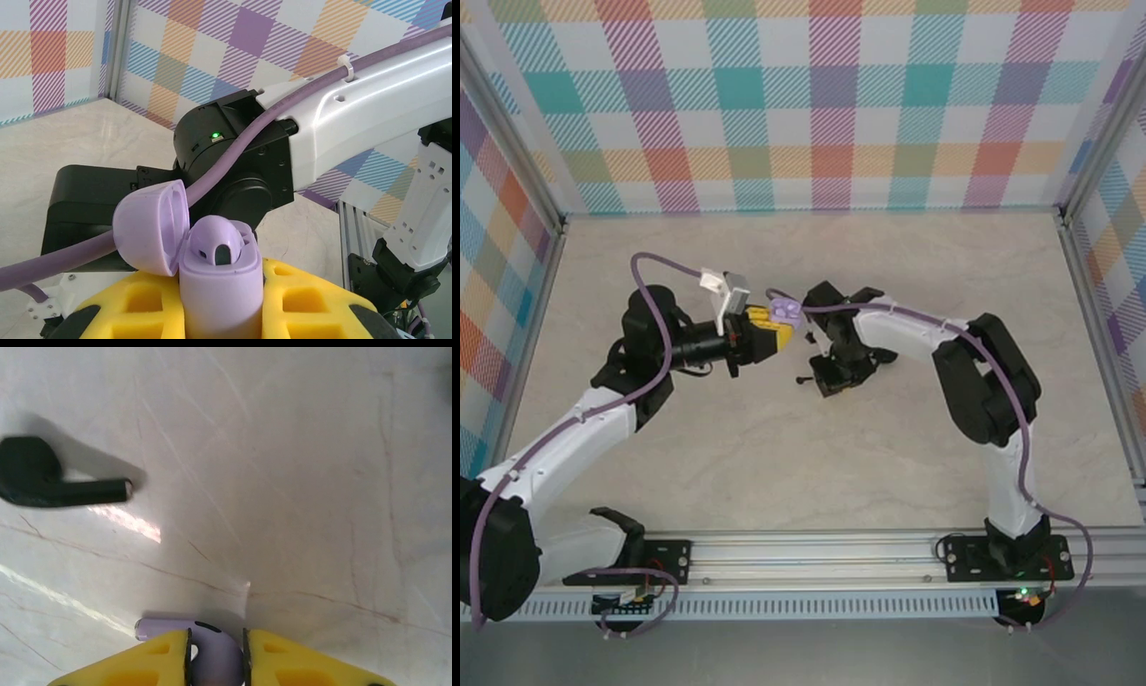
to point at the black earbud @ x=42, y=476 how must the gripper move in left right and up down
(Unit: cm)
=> left by 4.0cm; up by 4.7cm
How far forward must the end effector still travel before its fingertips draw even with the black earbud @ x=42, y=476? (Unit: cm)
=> 0.6cm
